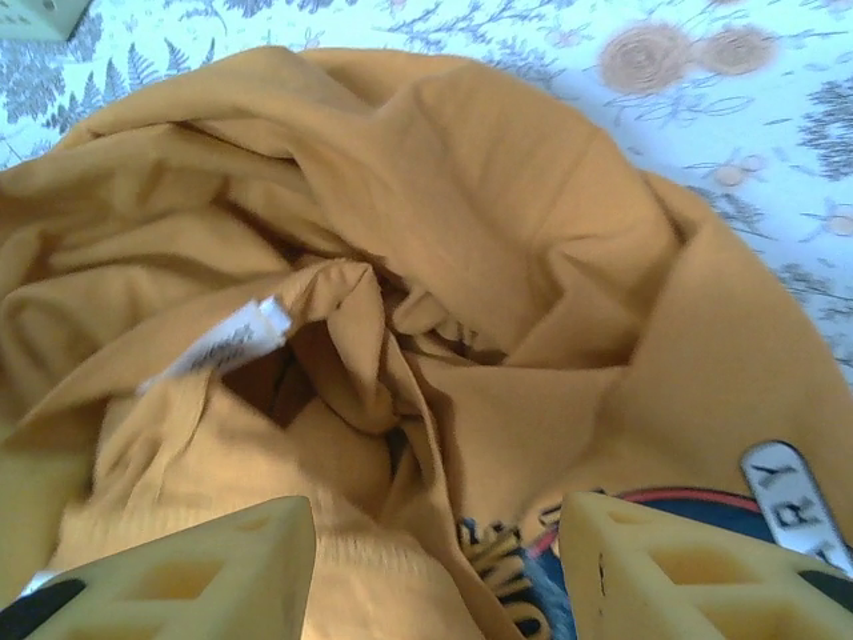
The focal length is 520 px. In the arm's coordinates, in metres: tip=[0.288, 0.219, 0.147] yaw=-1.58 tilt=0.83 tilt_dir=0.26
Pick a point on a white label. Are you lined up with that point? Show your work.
White label: pixel (220, 340)
Where the gripper would land if lowered straight down: (503, 514)
Gap right in the image ≈ -0.071 m
Gap up in the image ≈ 0.048 m
Image right, in the arm's axes = (cos(yaw), sin(yaw)) = (cos(-1.58), sin(-1.58)) = (-0.009, -1.000)
Image up, in the arm's axes = (-sin(yaw), cos(yaw)) = (1.000, -0.009)
Move = gap right * image right + gap up * image up = -0.071 * (-0.009, -1.000) + 0.048 * (1.000, -0.009) = (0.049, 0.071) m
Target = tip + move = (0.288, 0.219) + (0.049, 0.071) = (0.337, 0.290) m
Distance to move = sqrt(0.049^2 + 0.071^2) = 0.086 m
Lined up (within 0.02 m)? 0.086 >= 0.02, so no
